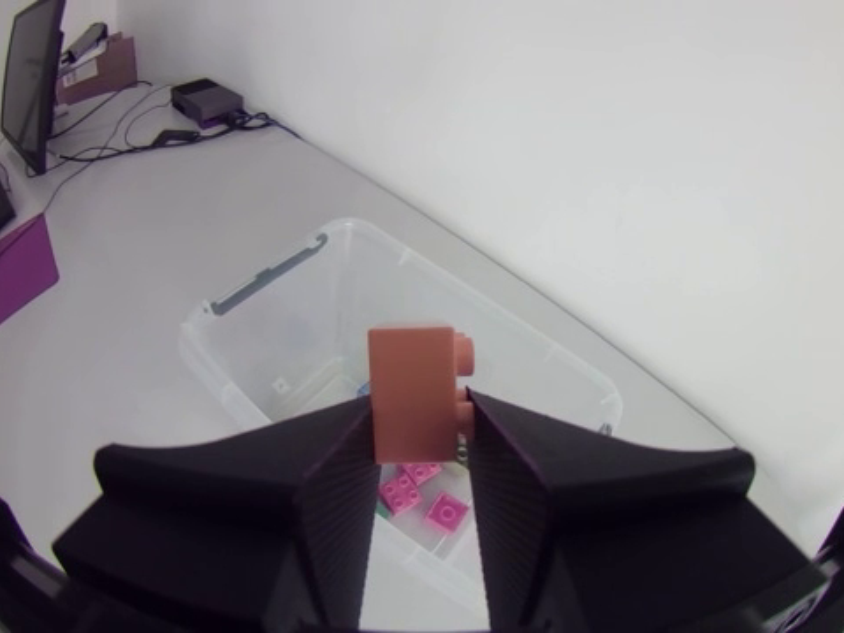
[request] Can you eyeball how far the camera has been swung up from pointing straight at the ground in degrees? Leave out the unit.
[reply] 42
